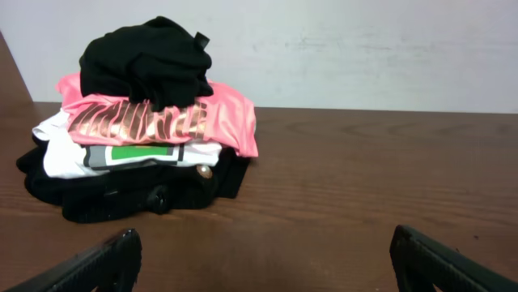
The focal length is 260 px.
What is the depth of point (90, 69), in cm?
31.4
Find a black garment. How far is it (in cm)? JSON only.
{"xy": [144, 63], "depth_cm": 29.2}
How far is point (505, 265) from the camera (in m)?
0.277
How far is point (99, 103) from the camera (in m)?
0.332
